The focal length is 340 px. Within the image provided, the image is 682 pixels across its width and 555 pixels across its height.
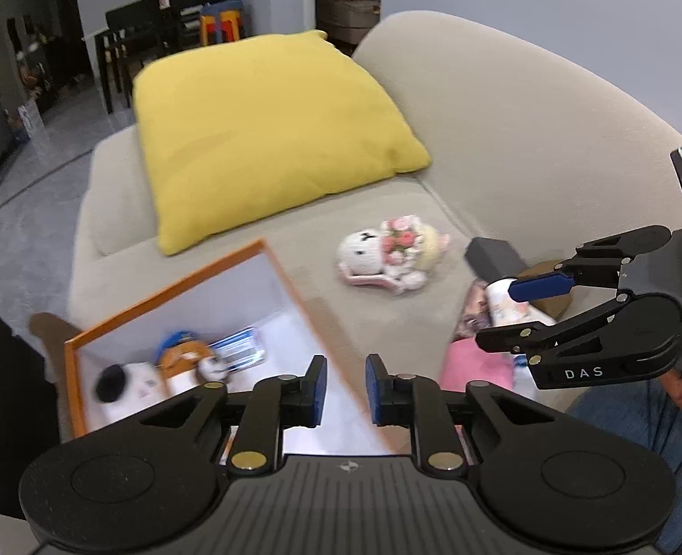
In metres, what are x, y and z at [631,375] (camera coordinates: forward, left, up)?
(0.092, -0.116, -0.038)

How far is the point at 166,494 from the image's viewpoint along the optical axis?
0.045m

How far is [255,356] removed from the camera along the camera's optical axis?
331mm

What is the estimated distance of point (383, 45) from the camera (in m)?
0.575

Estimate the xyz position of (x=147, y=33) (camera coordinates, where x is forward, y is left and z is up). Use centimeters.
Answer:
(175.0, 149.9, 188.9)

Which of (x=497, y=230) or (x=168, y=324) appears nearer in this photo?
(x=168, y=324)

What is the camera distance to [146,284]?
0.414 meters

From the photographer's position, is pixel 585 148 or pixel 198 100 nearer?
pixel 585 148

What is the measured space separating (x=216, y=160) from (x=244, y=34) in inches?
82.77

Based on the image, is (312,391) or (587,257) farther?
(587,257)

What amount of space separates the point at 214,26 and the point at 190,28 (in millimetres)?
502

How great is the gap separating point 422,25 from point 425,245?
47.8cm

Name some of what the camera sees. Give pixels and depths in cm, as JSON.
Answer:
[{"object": "blue-and-white card", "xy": [241, 347], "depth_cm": 33.2}, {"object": "black ear", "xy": [111, 384], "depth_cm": 22.0}, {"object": "bunny toy", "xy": [389, 255], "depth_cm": 36.0}, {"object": "dark grey block", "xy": [492, 257], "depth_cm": 38.3}, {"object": "beige sofa", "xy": [504, 131], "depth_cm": 40.2}, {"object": "large yellow cushion", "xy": [261, 131], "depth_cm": 43.5}]

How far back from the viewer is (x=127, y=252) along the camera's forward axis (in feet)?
1.538

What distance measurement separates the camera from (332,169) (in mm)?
469

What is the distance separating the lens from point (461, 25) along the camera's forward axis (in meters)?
0.435

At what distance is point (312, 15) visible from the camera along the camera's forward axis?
151.6cm

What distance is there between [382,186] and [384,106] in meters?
0.137
